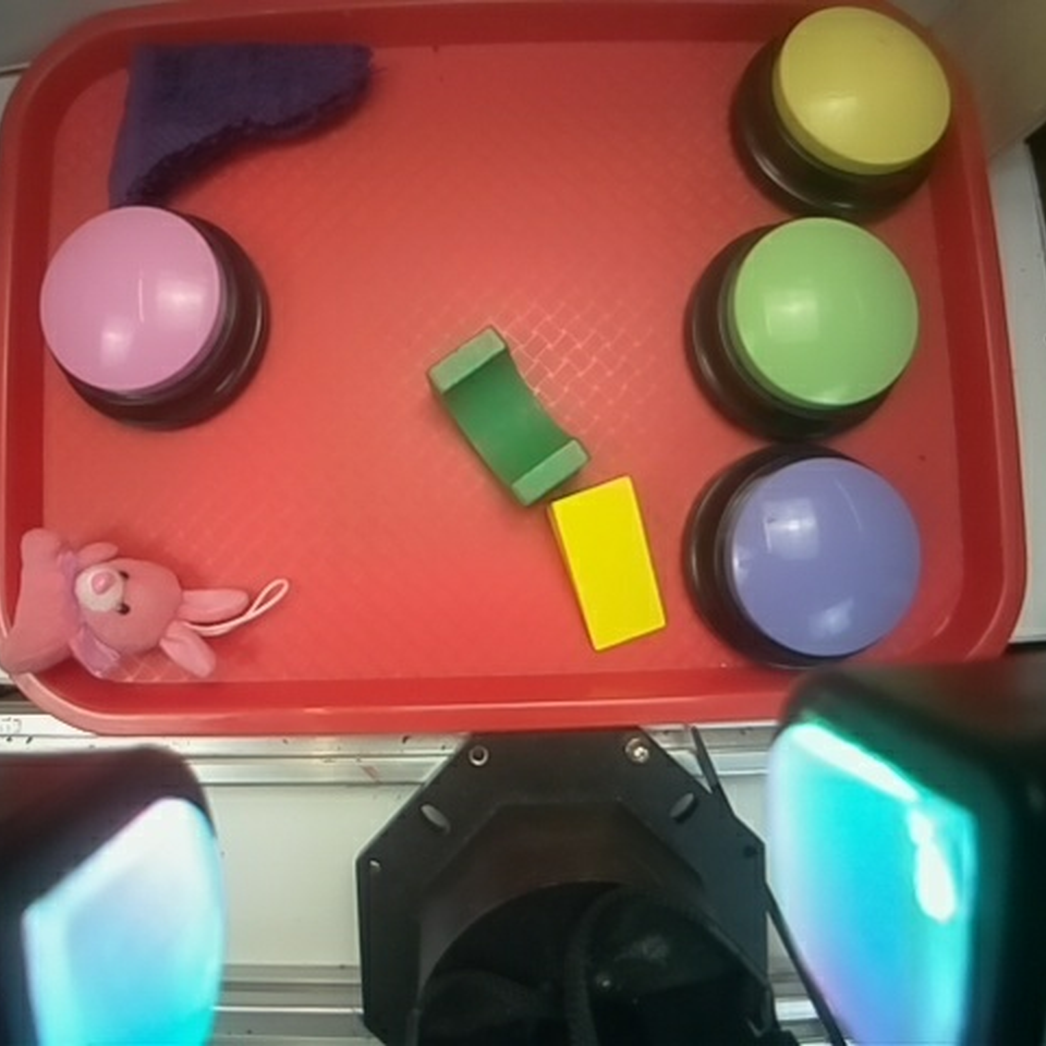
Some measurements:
How broad is the block? Roughly is fine. 3 cm.
How long is the block, measured along its longest visible side? Roughly is fine. 6 cm.
